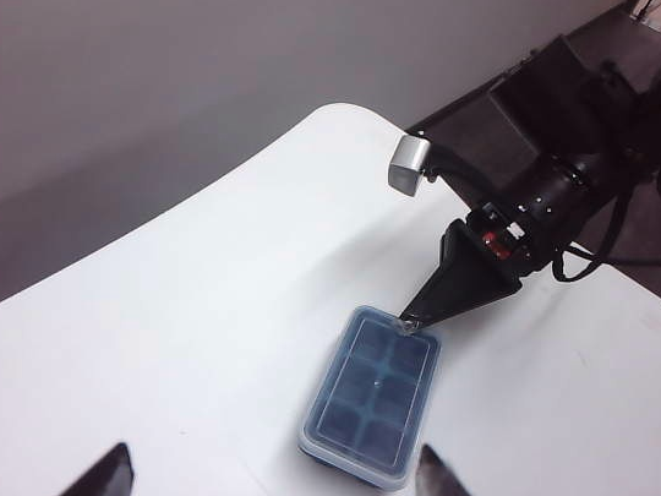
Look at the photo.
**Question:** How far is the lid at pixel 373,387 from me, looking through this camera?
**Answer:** I'd say 34.7 cm.

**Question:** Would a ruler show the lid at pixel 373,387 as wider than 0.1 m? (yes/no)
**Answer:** No.

